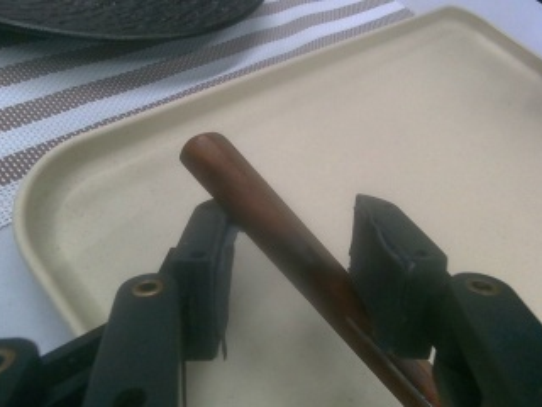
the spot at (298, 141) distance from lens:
6.9 inches
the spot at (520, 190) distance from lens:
8.3 inches
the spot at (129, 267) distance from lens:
4.6 inches
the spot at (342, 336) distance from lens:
3.6 inches
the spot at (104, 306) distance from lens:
4.2 inches
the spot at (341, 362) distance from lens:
4.8 inches
